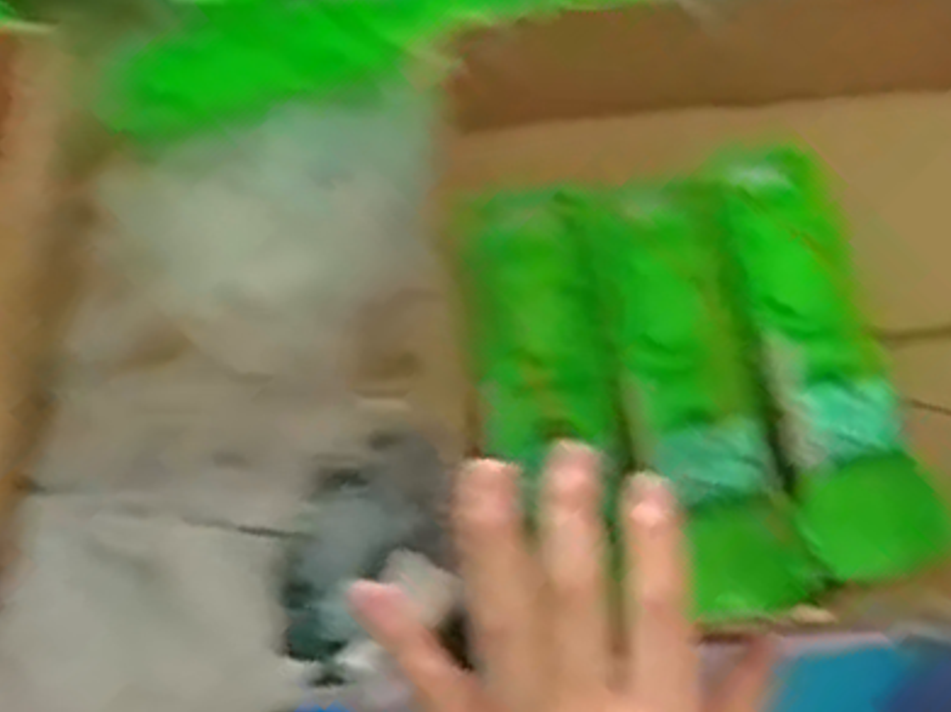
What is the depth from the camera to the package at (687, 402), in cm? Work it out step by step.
Edges: (624, 186), (756, 619)
True size across the line of sight ≈ 16.0 cm
Apparent size = sqrt((756 - 624)^2 + (619 - 186)^2) = 453 px
Focal length ≈ 1550 px
Depth = focal length * true size / apparent size = 1550 * 16.0 / 453 = 54.7 cm
